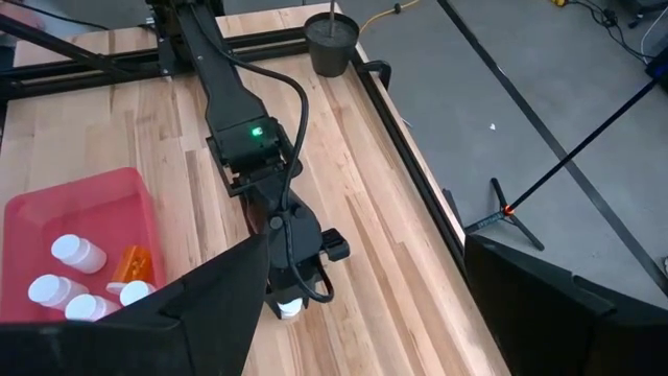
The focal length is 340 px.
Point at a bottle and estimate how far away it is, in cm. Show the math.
Position in the image: (75, 251)
Opposite edges: (55, 241), (104, 265)
Apparent span = sqrt((104 - 55)^2 + (265 - 241)^2) = 55 px
True span: about 7.6 cm
Depth = focal length * true span / apparent span = 340 * 7.6 / 55 = 47.0 cm
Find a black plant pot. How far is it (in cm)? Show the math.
Position in the image: (330, 48)
Opposite edges: (307, 44), (355, 44)
Apparent span = 355 - 307 = 48 px
True span: about 10.2 cm
Depth = focal length * true span / apparent span = 340 * 10.2 / 48 = 72.2 cm
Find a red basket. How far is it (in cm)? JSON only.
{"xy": [96, 208], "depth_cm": 58.2}
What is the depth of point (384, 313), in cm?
53.6
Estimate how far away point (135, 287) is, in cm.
45.5
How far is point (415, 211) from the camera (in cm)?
63.2
